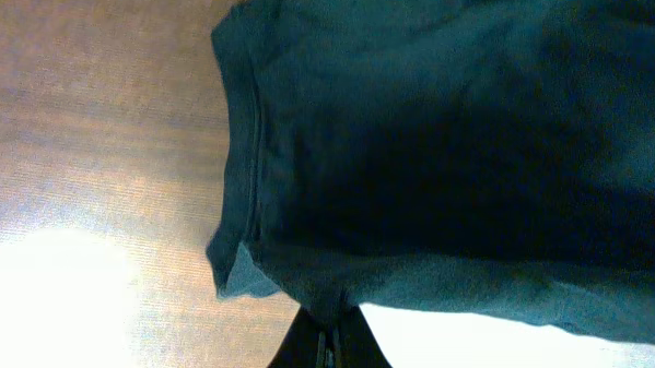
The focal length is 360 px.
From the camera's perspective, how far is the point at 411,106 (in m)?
0.238

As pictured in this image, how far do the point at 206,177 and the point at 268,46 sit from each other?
9.7 centimetres

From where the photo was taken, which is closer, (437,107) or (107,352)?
(437,107)

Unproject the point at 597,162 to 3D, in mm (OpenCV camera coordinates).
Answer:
(190, -15, 243)

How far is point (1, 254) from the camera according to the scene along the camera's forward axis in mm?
241

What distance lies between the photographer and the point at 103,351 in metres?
0.262

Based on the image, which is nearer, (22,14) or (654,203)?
(22,14)

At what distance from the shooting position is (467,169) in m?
0.245

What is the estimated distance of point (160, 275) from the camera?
0.836 ft

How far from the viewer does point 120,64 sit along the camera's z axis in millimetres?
225

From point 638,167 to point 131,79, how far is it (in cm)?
34.8

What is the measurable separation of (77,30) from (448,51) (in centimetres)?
23.5

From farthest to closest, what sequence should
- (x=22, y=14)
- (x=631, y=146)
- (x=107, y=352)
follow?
(x=107, y=352), (x=631, y=146), (x=22, y=14)

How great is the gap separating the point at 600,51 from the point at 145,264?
0.346 meters

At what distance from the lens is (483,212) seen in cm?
24.7

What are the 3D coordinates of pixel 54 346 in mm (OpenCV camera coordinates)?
(-197, 117, 257)

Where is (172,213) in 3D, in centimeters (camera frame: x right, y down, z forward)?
(-10.7, 2.0, 24.7)

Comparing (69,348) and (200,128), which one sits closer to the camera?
(200,128)

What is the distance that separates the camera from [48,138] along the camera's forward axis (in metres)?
0.230

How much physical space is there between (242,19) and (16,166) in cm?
17.5

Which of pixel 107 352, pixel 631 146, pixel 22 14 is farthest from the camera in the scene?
pixel 107 352

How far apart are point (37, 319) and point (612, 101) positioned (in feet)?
1.406

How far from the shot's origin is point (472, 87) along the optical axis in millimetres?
238
